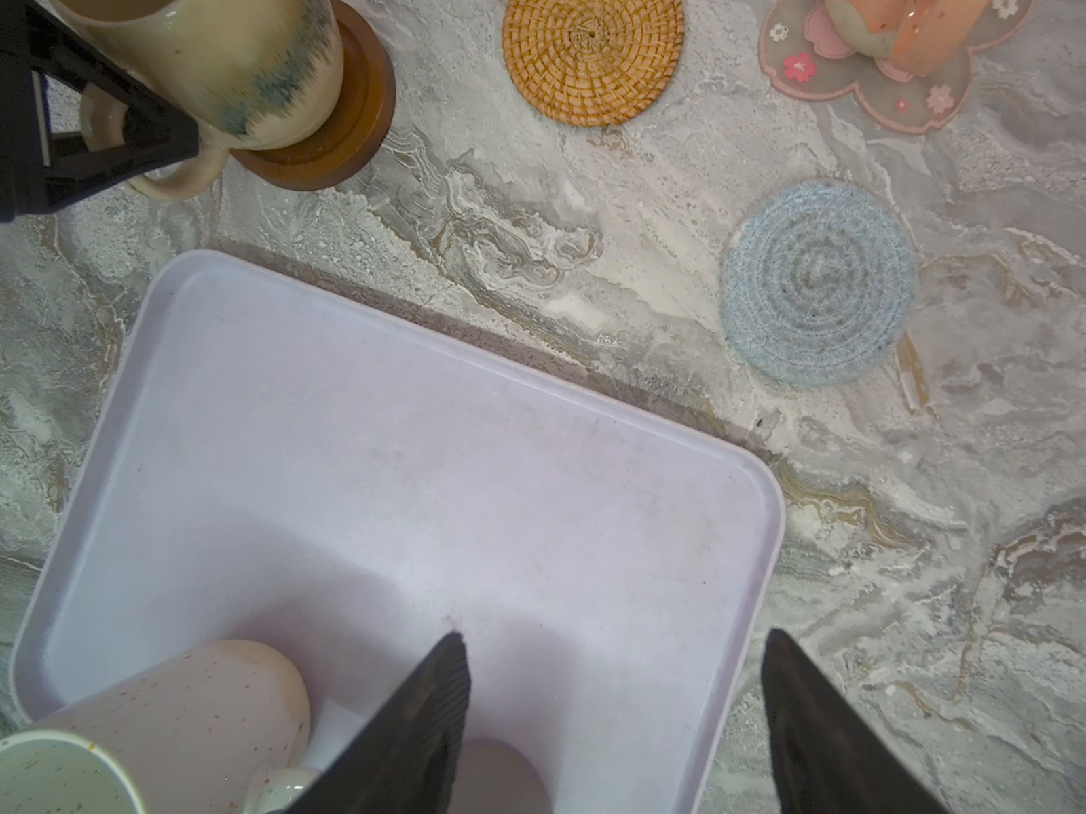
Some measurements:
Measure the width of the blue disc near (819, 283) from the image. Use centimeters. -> 10.4 cm
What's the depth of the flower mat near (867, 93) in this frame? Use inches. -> 10.4 in
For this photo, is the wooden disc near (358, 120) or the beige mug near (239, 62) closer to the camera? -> the beige mug
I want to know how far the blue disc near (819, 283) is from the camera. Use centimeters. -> 25.3 cm
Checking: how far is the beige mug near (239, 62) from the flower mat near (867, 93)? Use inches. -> 12.5 in
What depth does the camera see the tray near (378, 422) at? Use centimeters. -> 26.5 cm
